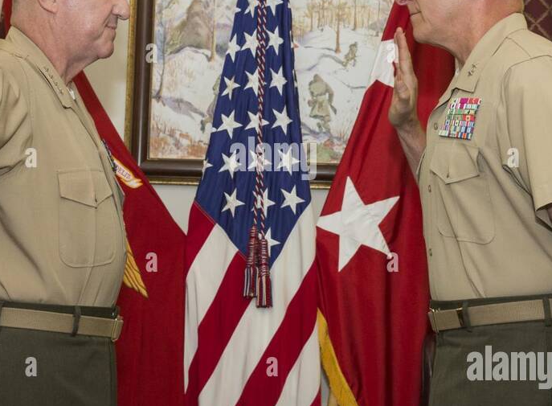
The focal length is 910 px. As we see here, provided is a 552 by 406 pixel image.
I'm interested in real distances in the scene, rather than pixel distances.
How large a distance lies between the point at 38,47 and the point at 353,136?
1.35 m

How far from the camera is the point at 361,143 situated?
3226mm

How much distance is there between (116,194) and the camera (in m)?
2.19

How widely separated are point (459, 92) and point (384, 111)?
114 centimetres

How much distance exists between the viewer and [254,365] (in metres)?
3.11

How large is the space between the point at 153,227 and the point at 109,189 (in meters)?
1.02

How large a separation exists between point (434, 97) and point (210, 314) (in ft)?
3.53

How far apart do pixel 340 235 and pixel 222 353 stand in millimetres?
572

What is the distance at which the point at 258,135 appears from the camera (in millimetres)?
3211

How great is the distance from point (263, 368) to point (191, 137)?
924mm

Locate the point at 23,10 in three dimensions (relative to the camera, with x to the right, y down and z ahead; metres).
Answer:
(-0.62, -0.47, 2.22)

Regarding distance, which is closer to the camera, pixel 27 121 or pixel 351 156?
pixel 27 121

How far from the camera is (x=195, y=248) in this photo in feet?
10.4

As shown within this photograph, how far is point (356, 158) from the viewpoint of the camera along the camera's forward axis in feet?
10.5

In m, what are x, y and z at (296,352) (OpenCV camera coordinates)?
(0.07, 0.51, 3.13)

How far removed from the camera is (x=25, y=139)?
73.7 inches

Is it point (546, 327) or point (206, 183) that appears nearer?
point (546, 327)

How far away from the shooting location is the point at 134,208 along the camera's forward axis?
3.11m

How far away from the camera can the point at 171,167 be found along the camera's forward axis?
3418 millimetres

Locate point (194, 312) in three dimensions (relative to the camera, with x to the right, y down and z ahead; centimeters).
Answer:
(-28, 38, 313)
